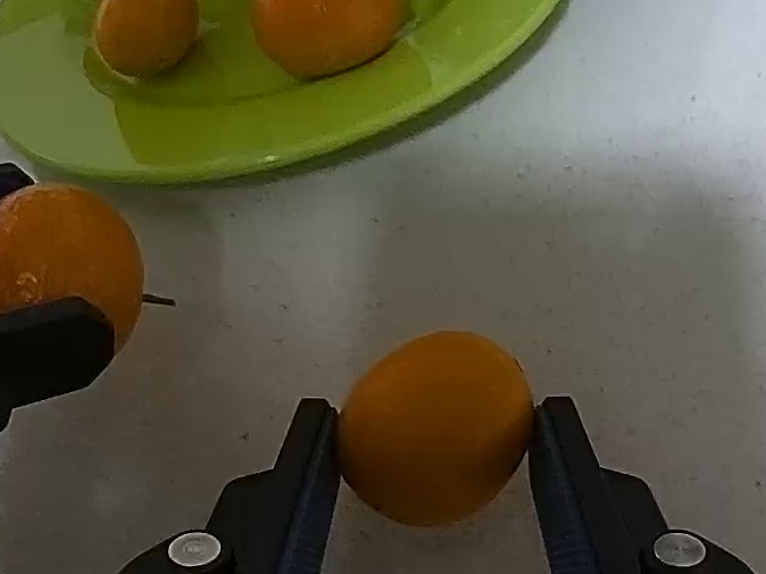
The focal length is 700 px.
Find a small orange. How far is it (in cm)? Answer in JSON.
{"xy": [433, 427], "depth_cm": 10.9}
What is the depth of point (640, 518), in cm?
8.5
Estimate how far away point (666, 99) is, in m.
0.19
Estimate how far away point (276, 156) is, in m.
0.17
